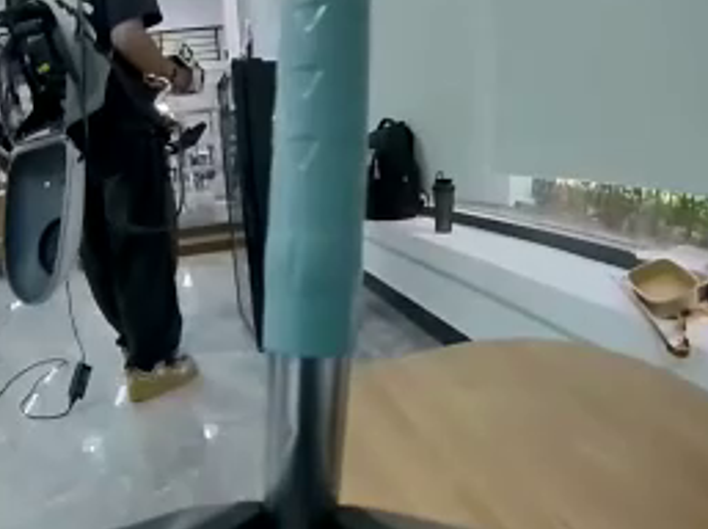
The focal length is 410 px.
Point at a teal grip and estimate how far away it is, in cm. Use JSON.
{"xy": [326, 12], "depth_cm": 8.2}
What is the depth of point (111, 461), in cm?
101.6
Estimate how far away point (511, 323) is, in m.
1.099
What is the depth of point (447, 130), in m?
1.551
